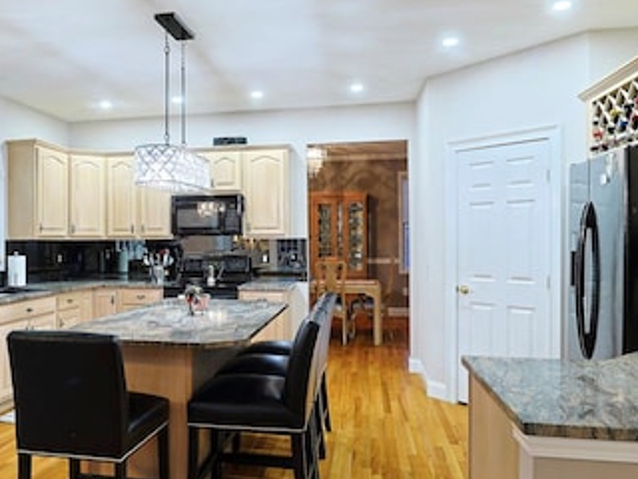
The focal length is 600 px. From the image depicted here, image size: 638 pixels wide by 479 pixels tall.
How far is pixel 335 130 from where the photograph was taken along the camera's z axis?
242 inches

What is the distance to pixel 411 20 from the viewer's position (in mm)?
3769

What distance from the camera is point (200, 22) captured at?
3.54m

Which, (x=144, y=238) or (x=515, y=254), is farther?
(x=144, y=238)

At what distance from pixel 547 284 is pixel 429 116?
1725 mm

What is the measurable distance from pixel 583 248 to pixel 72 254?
481 centimetres

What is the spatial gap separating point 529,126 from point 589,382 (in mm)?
3003

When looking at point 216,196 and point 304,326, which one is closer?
point 304,326

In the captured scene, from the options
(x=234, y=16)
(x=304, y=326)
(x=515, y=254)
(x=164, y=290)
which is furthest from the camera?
(x=164, y=290)

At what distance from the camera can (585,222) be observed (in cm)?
339

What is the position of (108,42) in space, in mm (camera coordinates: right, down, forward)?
(-1405, -1311, 3805)

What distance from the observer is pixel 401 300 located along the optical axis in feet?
31.2

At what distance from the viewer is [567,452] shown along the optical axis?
1.44 metres

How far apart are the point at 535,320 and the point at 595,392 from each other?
9.55 ft

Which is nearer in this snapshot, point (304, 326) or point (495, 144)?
point (304, 326)

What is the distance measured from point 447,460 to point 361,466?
0.53 m

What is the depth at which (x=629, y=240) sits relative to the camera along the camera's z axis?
9.77ft

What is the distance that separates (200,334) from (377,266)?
688cm

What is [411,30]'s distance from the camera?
156 inches

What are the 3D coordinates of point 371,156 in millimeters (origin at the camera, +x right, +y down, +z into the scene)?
(731, -1249, 9259)

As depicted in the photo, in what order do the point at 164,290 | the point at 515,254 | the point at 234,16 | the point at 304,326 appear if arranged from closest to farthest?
1. the point at 304,326
2. the point at 234,16
3. the point at 515,254
4. the point at 164,290

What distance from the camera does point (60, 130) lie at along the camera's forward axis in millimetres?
6242

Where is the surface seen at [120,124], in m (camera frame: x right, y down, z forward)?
(-2.20, -1.27, 6.35)
